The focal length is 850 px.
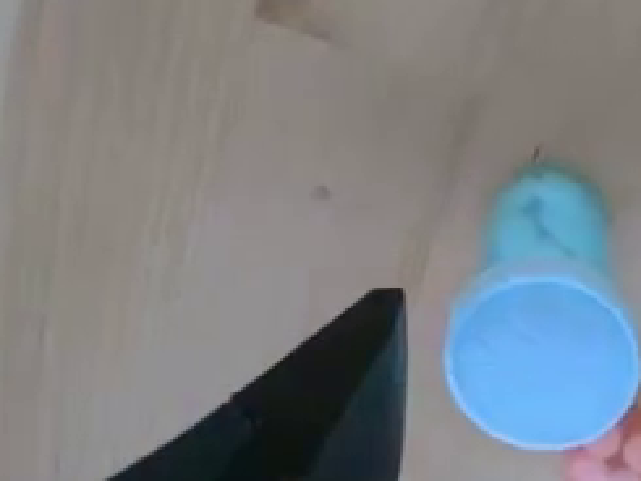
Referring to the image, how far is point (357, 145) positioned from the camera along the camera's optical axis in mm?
167

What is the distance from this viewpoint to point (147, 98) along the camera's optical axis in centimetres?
17.6

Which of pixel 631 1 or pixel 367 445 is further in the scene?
pixel 631 1

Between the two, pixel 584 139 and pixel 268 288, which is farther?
pixel 268 288

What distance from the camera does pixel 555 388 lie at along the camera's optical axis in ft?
0.353

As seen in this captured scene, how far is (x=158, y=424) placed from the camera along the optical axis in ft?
0.654

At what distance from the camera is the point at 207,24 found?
168 millimetres

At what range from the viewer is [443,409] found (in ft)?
0.591

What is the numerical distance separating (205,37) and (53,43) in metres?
0.032

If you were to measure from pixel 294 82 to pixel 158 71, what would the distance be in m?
0.028

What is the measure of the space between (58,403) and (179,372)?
3.0 cm

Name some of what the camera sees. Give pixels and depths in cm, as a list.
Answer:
- upright pale blue-green medicine bottle [540,346]: 10.7 cm

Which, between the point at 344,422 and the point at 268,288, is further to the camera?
the point at 268,288

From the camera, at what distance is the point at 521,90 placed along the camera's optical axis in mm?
155

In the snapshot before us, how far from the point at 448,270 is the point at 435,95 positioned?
3.6cm

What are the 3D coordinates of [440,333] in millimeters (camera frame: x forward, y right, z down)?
(175, 25, 19)

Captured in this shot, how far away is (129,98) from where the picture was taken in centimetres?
17.7

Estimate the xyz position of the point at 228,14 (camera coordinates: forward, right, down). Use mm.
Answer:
(166, -17, -44)
